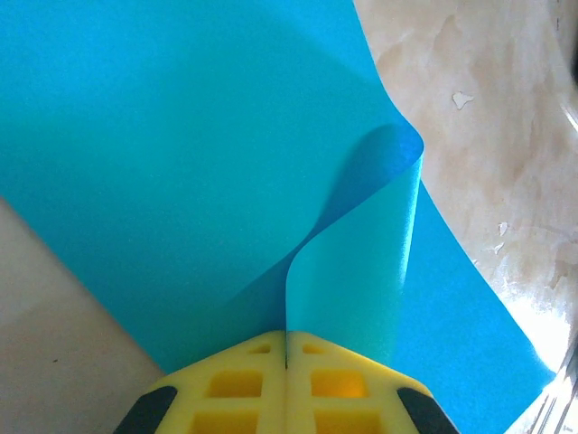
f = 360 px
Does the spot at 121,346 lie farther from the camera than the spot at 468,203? No
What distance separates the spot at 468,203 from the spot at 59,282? 14.9 centimeters
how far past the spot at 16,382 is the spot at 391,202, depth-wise 5.0 centimeters
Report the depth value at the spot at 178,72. 7.3 centimeters
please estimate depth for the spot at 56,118 6.1 centimeters
